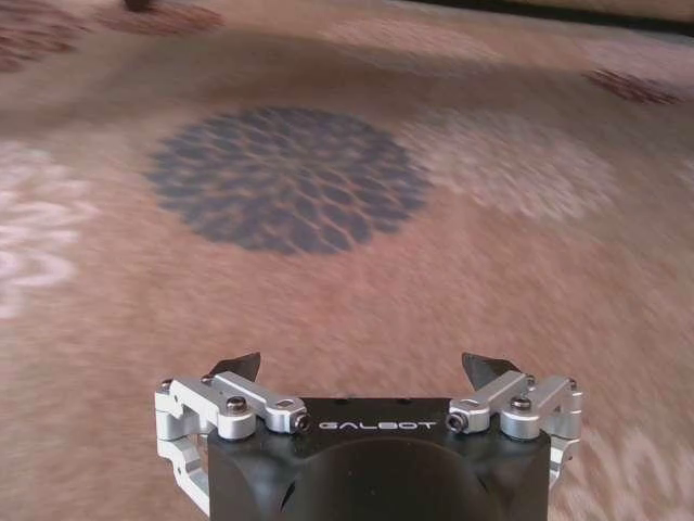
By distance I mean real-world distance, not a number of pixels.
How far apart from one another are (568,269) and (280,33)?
0.854m

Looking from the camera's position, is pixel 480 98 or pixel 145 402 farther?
pixel 480 98

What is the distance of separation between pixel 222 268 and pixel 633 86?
106.8 centimetres

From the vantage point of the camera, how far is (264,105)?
0.713 m

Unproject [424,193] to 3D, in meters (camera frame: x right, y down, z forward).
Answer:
(0.111, -0.095, 0.570)

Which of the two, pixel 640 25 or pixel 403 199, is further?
pixel 640 25

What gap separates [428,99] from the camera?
0.808 metres

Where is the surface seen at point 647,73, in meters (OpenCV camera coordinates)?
(0.779, -0.487, 1.068)

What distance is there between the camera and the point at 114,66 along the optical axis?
2.468 ft

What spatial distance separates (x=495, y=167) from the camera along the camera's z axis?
0.639 m

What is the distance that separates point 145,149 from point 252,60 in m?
0.388

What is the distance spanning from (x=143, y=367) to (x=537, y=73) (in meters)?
1.048

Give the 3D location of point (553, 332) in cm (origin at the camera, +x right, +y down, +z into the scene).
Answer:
(20.8, 6.7, 41.4)

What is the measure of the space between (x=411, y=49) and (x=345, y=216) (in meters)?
0.711

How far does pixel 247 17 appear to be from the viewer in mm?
1054

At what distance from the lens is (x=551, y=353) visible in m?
0.396

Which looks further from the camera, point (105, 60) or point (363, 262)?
point (105, 60)

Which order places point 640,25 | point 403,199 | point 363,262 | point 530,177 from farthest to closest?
point 640,25
point 530,177
point 403,199
point 363,262

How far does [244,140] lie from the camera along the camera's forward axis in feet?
2.039

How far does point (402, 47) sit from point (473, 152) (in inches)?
20.27

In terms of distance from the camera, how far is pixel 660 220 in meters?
0.575

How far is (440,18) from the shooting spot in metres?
1.288

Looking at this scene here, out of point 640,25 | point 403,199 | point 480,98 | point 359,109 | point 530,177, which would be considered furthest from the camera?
point 640,25
